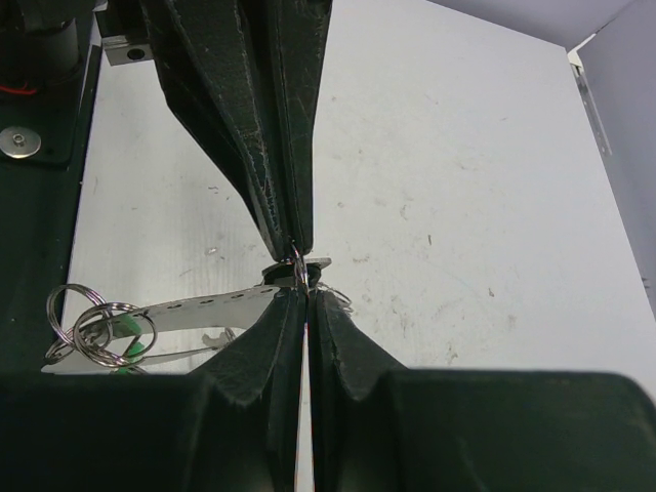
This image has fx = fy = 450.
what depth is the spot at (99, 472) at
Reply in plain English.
The spot at (99, 472) lies at roughly 2.9 cm from the camera.
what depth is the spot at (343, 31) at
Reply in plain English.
The spot at (343, 31) lies at roughly 56.3 cm from the camera.
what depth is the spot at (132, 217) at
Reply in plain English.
The spot at (132, 217) lies at roughly 36.8 cm from the camera.
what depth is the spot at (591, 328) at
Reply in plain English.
The spot at (591, 328) lies at roughly 55.3 cm from the camera.
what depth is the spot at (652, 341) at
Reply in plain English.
The spot at (652, 341) lies at roughly 59.3 cm from the camera.
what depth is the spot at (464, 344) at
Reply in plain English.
The spot at (464, 344) lies at roughly 46.3 cm from the camera.
